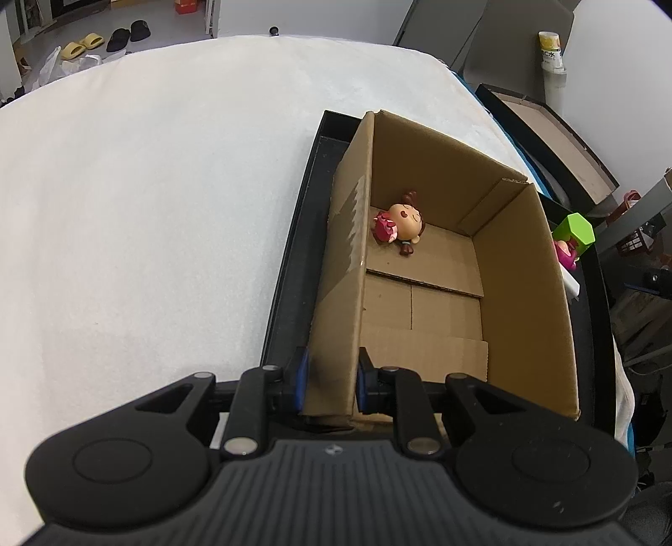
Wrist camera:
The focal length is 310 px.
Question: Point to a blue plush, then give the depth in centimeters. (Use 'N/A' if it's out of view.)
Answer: N/A

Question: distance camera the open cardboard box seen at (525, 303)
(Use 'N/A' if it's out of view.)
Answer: Approximately 20 cm

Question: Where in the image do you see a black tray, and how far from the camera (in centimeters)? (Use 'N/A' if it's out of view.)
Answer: (294, 269), 24 cm

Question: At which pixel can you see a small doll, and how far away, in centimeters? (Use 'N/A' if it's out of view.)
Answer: (399, 223), 24 cm

